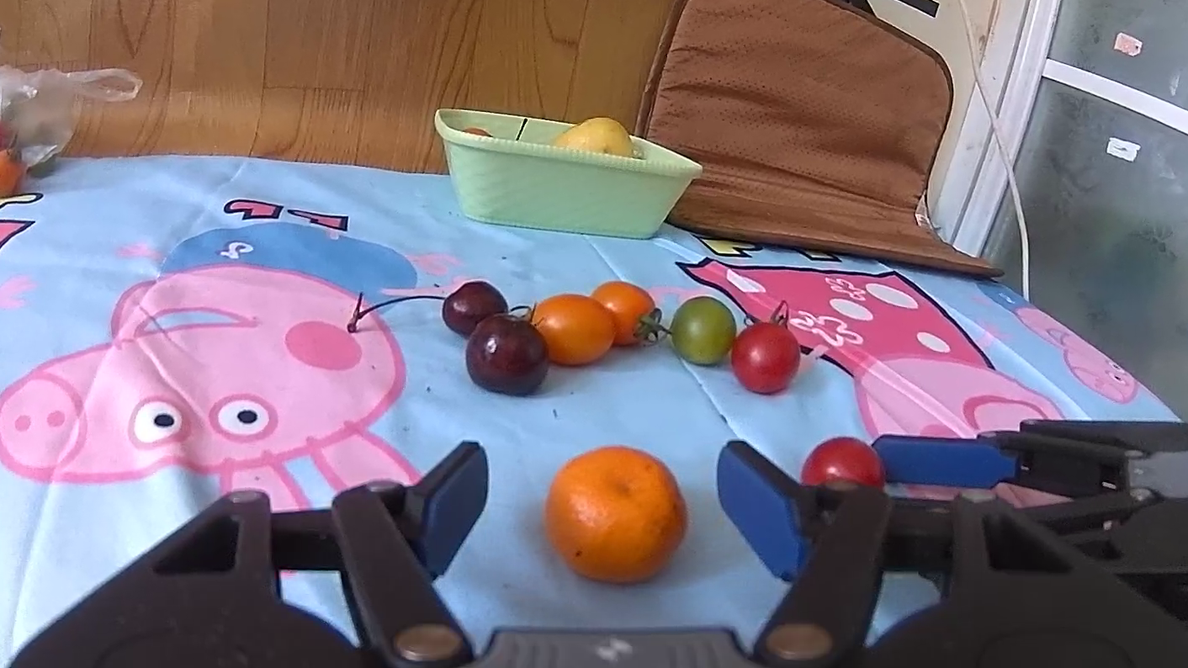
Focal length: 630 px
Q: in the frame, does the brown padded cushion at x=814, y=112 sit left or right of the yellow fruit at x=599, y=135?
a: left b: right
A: b
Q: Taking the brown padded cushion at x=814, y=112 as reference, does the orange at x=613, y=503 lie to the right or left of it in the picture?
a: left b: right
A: a
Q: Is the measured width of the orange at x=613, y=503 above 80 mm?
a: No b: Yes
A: a
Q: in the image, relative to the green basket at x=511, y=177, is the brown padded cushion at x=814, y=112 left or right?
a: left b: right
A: b
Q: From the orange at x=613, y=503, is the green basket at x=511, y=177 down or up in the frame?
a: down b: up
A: b
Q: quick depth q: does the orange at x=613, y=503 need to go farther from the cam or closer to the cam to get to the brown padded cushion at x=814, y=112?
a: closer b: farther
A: b
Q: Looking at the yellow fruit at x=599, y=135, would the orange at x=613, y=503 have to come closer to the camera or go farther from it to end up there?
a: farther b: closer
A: a
